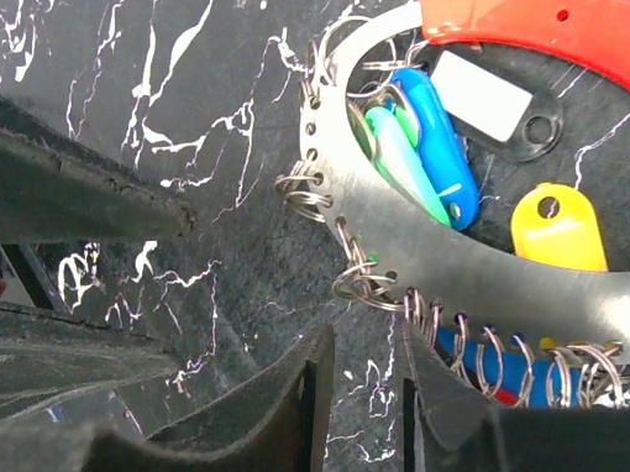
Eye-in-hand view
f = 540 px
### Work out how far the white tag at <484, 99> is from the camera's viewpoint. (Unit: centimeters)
Its depth is about 14.9 cm.

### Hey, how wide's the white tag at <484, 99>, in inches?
0.6 in

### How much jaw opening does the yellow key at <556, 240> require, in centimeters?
I'd put it at 2.3 cm.

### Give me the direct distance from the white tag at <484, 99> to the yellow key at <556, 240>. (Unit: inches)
Best guess: 1.7 in.

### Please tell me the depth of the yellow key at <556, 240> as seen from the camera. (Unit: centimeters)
It's roughly 14.1 cm from the lens.

